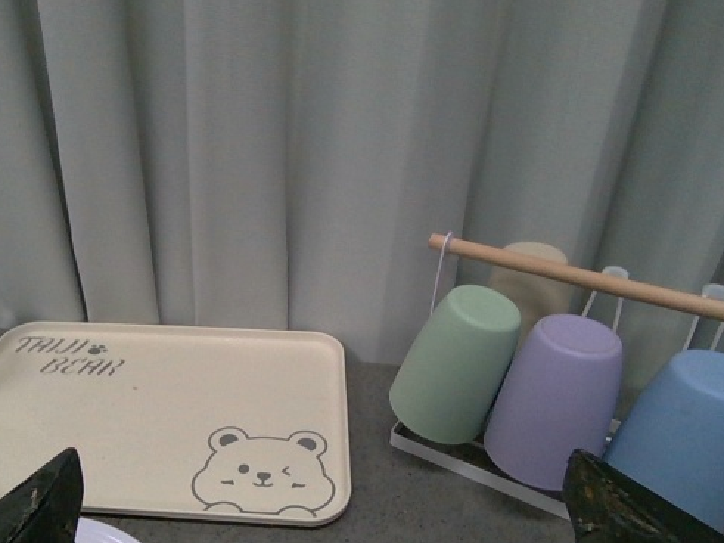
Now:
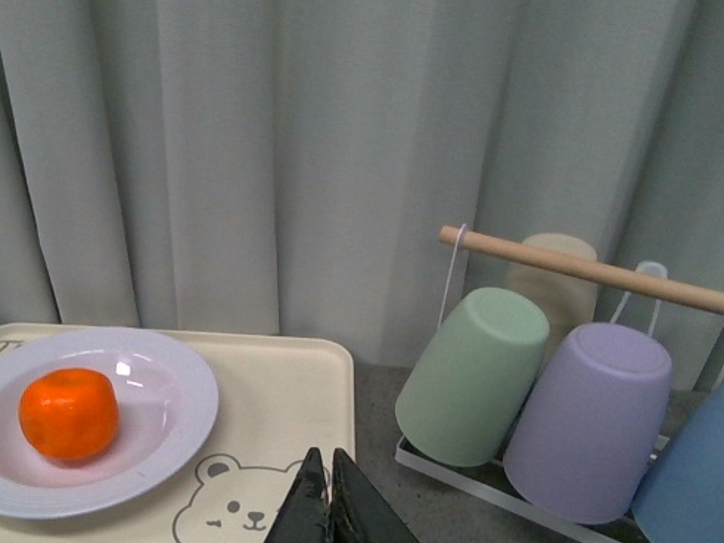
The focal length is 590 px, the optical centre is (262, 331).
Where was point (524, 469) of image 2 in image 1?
[499, 443]
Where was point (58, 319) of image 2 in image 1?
[85, 317]
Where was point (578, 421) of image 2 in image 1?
[543, 396]
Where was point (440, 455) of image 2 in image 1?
[427, 433]
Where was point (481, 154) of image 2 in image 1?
[468, 170]
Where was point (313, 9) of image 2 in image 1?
[319, 43]
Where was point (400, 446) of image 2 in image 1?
[394, 431]
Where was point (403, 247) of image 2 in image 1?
[399, 253]
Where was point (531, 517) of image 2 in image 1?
[510, 491]
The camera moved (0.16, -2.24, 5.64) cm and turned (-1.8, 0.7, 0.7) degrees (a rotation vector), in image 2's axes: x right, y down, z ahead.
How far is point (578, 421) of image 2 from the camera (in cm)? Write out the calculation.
Match in image 1: (543, 396)
Lens distortion: small
With the camera's turn undone = (543, 396) rotated by (1.8, -0.7, -0.7) degrees = (534, 374)
Disparity in y = 374 - 421 = -47 px
Pixels from centre = 374 - 331 = 43 px
Depth = (focal length * move down - pixels from centre * move ahead) / disparity = (590 * (-2.24) - 43 * 5.64) / (-47) = (-1321.6 - 242.52) / (-47) = -1564.12 / (-47) = 33.3 cm
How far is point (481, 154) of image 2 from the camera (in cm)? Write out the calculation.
Match in image 1: (468, 170)
Lens distortion: small
With the camera's turn undone = (468, 170) rotated by (1.8, -0.7, -0.7) degrees = (460, 148)
Disparity in x = 460 - 481 = -21 px
Pixels from centre = 460 - 262 = 198 px
Depth = (focal length * move right - pixels from centre * move ahead) / disparity = (590 * 0.16 - 198 * 5.64) / (-21) = (94.4 - 1116.72) / (-21) = -1022.32 / (-21) = 48.7 cm
